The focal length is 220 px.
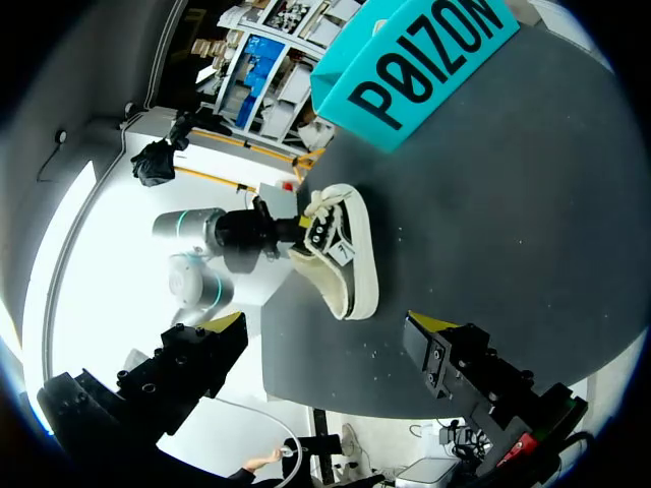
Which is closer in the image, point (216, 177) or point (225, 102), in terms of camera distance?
point (216, 177)

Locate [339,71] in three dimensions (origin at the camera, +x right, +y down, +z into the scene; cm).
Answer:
(3.6, -43.4, 42.5)

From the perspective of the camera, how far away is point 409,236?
286 mm

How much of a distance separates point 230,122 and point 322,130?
1.10 metres

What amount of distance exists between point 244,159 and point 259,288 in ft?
6.18

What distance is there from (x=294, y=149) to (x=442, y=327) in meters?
2.60

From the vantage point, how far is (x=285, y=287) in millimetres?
651

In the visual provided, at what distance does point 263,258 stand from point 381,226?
343 mm

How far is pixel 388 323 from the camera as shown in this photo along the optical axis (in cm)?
28.1

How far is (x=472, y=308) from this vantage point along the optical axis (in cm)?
18.2

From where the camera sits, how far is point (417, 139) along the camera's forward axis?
30.3 centimetres

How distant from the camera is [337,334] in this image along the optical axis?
1.233 ft

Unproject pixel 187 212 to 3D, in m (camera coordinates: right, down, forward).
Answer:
(-0.275, -0.055, 0.365)

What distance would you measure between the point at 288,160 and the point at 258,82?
3.065 feet

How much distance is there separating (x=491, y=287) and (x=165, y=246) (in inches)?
21.20

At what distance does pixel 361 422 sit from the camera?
104.7 centimetres

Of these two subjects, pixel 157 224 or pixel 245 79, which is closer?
pixel 157 224

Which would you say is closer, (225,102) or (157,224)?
(157,224)

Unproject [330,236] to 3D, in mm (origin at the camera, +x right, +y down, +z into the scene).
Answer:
(7, -6, 310)

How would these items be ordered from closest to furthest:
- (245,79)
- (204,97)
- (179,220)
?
(179,220)
(245,79)
(204,97)

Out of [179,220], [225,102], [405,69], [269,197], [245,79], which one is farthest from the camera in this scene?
[225,102]

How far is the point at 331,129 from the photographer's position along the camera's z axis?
7.401 feet

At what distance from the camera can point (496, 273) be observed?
0.17 meters
